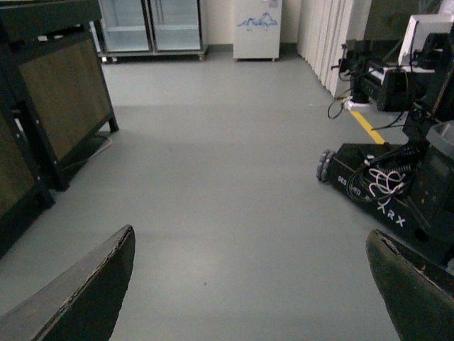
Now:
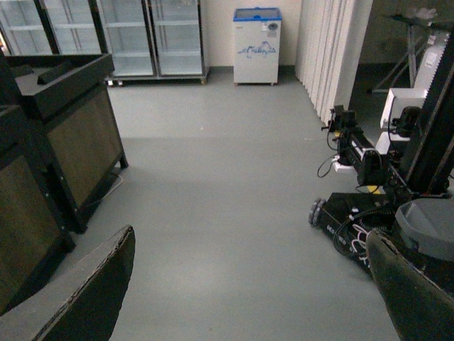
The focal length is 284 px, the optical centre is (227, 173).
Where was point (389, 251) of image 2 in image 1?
on the gripper
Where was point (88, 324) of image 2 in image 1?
on the gripper
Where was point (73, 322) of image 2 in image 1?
on the gripper
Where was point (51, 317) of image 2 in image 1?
on the gripper
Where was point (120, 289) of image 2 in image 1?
on the gripper
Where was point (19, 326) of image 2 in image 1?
on the gripper
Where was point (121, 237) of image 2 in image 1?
on the gripper
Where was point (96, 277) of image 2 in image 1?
on the gripper
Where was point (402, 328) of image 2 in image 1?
on the gripper
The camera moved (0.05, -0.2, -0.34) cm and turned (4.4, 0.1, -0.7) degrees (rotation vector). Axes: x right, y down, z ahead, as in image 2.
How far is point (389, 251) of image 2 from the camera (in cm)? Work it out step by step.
In image 1: it moves with the camera, so can't triangulate
Estimated depth ≈ 8.6 cm
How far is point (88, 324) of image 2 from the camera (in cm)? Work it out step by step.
In image 1: it moves with the camera, so can't triangulate
Estimated depth ≈ 7.3 cm
